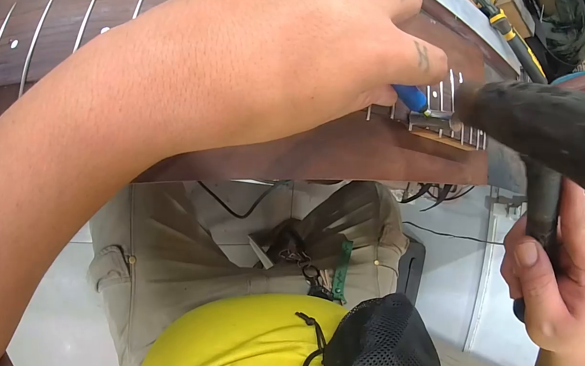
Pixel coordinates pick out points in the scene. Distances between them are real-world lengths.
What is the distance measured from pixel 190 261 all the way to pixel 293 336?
176 millimetres

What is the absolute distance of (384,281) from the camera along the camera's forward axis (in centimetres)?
49.2

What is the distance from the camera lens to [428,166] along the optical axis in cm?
24.1

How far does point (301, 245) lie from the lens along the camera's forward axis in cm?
51.5

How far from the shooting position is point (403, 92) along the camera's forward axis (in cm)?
16.7

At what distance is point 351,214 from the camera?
1.827 feet

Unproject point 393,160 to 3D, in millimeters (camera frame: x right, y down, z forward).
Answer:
(79, -19, 223)

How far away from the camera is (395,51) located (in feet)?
0.352

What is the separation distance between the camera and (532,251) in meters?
0.129

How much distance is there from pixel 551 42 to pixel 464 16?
348mm

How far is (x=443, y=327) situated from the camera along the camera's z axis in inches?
32.28

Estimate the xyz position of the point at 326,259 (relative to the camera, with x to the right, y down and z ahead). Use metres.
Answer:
(0.056, 0.129, 0.483)

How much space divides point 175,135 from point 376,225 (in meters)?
0.483

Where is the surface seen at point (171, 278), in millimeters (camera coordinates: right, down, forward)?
(-162, 118, 348)

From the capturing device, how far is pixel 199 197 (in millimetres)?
910

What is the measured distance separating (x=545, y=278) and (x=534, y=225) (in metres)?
0.035
